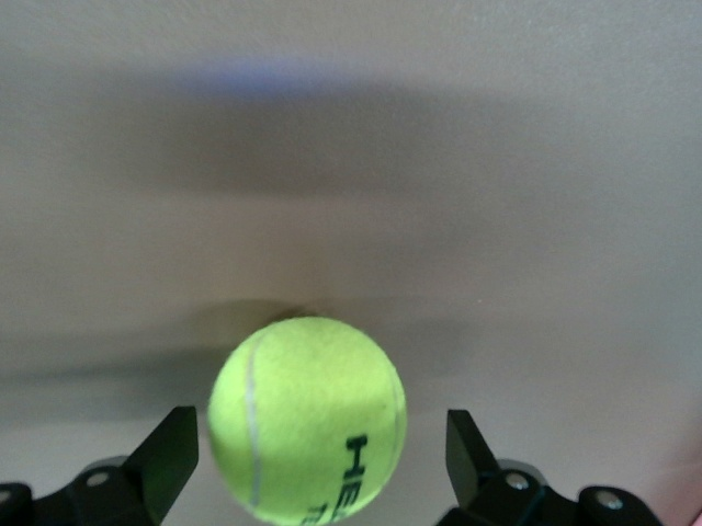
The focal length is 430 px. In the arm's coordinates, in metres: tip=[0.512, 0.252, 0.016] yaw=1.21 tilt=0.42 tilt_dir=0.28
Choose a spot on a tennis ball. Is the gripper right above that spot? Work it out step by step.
Tennis ball: pixel (308, 410)
Spot straight below the gripper: (325, 419)
Gap right in the image ≈ -0.010 m
Gap up in the image ≈ 0.033 m
Image right, in the arm's axes = (cos(yaw), sin(yaw)) = (cos(1.21), sin(1.21)) = (0.353, 0.936)
Image up, in the arm's axes = (-sin(yaw), cos(yaw)) = (-0.936, 0.353)
Move = gap right · image right + gap up · image up = -0.010 · (0.353, 0.936) + 0.033 · (-0.936, 0.353) = (-0.034, 0.002) m
Target = tip + move = (0.512, 0.252) + (-0.034, 0.002) = (0.478, 0.254) m
Distance to move = √((-0.034)² + 0.002²) = 0.034 m
Lined up (within 0.02 m)? 0.034 ≥ 0.02, so no
